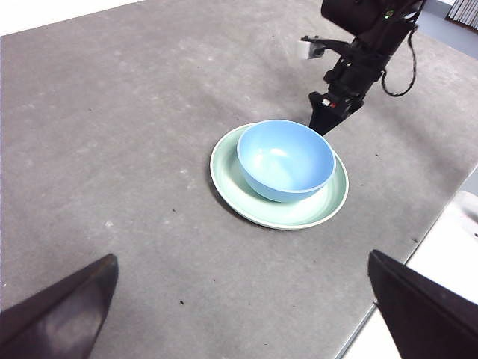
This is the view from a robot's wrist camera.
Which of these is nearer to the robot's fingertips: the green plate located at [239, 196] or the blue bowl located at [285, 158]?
the green plate
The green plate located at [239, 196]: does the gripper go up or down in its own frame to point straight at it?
down
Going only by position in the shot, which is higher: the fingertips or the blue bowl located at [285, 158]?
the blue bowl located at [285, 158]
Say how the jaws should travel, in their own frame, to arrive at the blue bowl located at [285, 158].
6.3 cm to the right; 8.2 cm down; 39.8 cm forward
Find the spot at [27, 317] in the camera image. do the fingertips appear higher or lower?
higher
